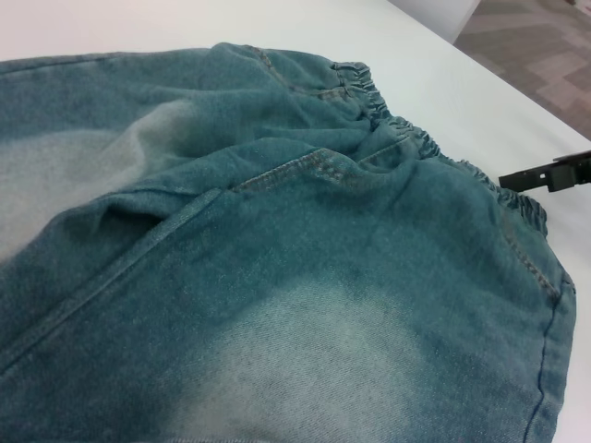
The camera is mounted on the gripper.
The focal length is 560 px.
What is the distance between the camera and the point at [186, 417]?
(A) 13 cm
(B) 21 cm
B
camera to the point at [419, 155] distance pls
(A) 182 cm
(B) 20 cm
(C) 87 cm
(D) 42 cm
D
Let me know whether the point at [513, 274] is farther from the camera than 20 cm.
(A) Yes
(B) No
A
